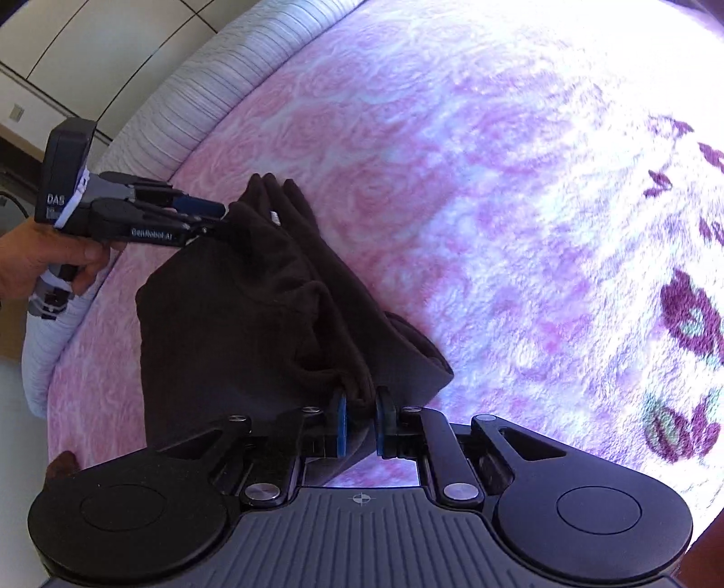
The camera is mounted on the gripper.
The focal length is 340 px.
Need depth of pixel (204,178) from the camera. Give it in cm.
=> 43.2 cm.
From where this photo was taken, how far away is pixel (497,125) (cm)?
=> Around 22.4 cm.
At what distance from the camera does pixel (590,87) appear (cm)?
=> Its depth is about 17.9 cm.
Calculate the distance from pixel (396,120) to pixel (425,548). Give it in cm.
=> 32.7 cm or so.
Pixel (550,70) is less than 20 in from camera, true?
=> Yes.
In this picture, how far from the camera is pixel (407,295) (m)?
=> Depth: 0.223 m.
